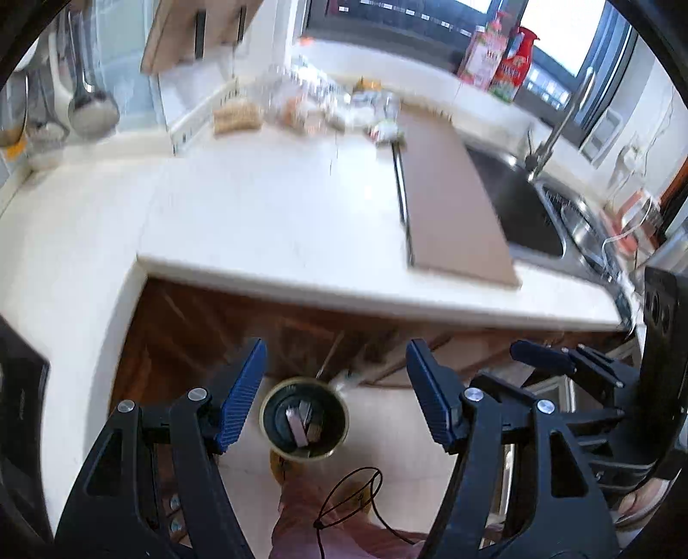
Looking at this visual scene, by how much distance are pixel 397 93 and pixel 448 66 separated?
0.903 feet

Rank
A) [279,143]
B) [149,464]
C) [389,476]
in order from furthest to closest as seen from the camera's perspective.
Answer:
1. [389,476]
2. [279,143]
3. [149,464]

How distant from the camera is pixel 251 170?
369 millimetres

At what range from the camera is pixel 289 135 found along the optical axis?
1.422 ft

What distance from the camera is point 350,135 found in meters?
0.461

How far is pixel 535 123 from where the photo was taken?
1.934 feet

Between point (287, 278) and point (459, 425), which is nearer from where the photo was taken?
point (459, 425)

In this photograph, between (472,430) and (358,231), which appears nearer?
(472,430)

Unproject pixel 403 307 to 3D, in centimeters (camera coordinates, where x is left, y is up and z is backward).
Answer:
(-7.6, -3.8, -30.0)

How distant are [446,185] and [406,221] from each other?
0.147 m

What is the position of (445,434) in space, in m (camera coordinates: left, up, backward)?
(-0.032, -0.048, -0.065)

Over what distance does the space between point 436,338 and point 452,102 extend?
26.29 inches

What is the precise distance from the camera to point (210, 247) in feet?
0.951

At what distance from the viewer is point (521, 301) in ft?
1.093

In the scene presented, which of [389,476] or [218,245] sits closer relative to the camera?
[218,245]

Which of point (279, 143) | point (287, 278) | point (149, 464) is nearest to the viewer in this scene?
point (149, 464)

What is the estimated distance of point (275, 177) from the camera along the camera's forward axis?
36.8cm

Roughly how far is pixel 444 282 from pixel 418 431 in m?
0.920

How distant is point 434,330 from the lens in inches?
13.98

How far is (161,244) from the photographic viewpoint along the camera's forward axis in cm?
27.9

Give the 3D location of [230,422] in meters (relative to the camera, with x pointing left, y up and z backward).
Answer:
(0.035, -0.048, -0.072)

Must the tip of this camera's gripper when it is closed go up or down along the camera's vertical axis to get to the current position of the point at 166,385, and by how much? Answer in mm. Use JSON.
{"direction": "down", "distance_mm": 187}

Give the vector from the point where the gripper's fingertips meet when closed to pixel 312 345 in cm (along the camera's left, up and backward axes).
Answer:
(4.6, -9.2, -33.1)

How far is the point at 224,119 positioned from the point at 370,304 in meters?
0.424

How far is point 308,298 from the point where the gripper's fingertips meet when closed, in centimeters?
16.4

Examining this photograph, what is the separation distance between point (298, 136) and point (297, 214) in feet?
0.659

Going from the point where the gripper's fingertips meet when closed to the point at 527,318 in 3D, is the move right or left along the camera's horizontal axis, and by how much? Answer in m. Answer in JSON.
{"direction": "right", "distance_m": 0.291}
